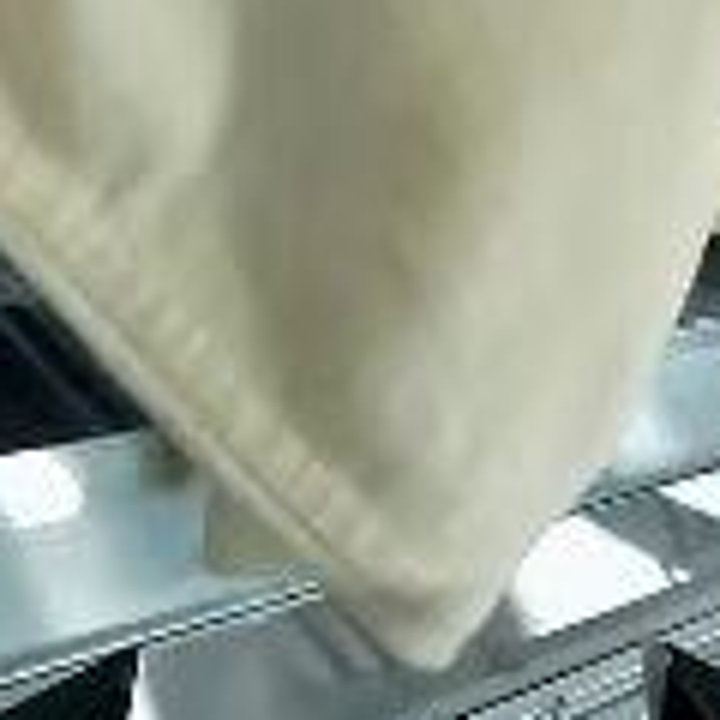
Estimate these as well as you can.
The spot at pixel 243,669 has a depth from the camera of 258 millimeters.
The camera is separated from the spot at pixel 687,351 by 296 millimeters.
The vector from the spot at pixel 555,687 to the spot at pixel 141,639 has a length of 126 millimeters.
